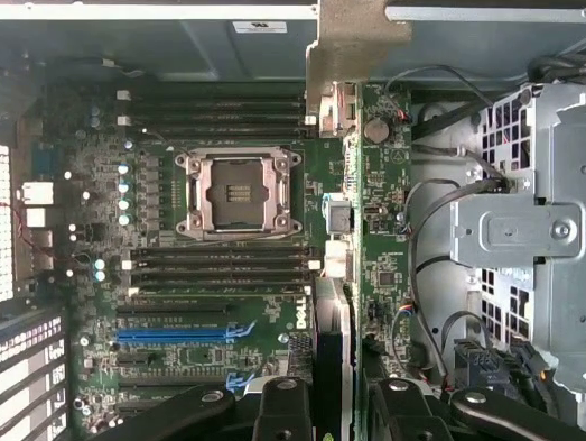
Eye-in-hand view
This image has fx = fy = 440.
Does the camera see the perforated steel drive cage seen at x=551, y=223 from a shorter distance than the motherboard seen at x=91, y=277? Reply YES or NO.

YES

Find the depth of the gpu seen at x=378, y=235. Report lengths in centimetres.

36.5

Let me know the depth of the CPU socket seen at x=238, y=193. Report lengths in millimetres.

364

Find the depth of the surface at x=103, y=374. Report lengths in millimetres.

376

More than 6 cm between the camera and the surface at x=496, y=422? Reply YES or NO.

YES

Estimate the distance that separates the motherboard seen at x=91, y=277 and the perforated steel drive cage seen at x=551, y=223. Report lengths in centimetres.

35.3

